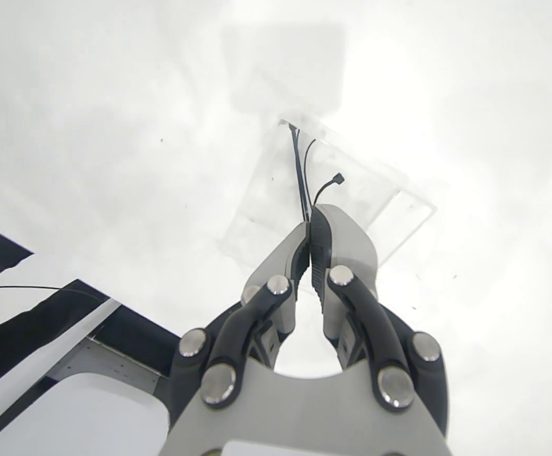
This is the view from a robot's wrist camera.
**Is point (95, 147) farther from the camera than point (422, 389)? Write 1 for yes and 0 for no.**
1

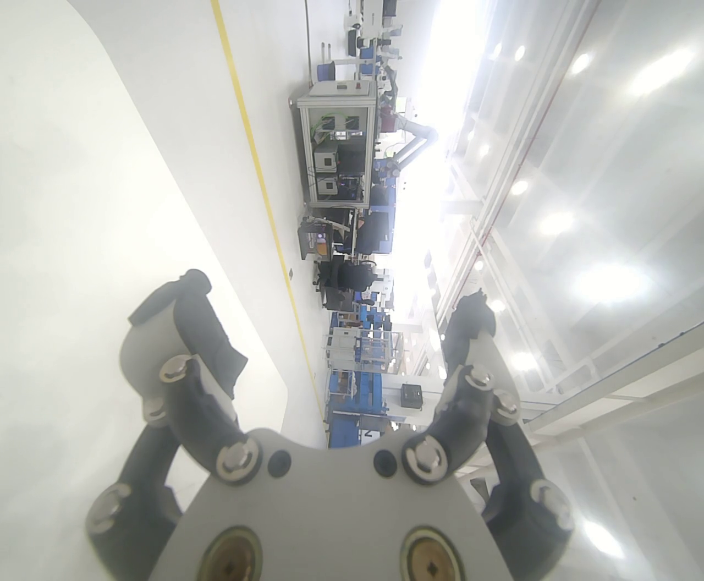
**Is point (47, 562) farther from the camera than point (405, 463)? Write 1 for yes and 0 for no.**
1

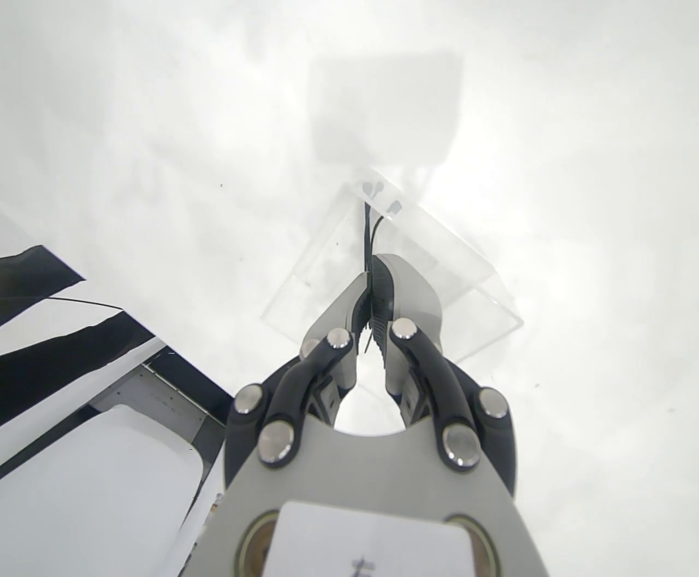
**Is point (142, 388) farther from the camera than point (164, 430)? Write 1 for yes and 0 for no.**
1

